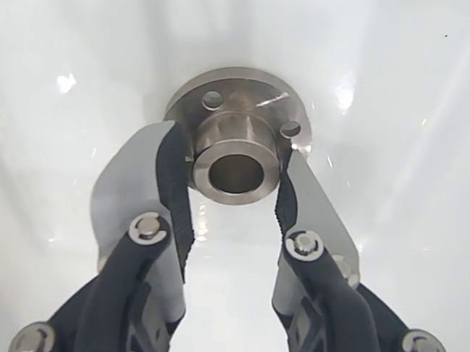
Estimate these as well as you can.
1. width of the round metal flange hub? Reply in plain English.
roughly 4 cm
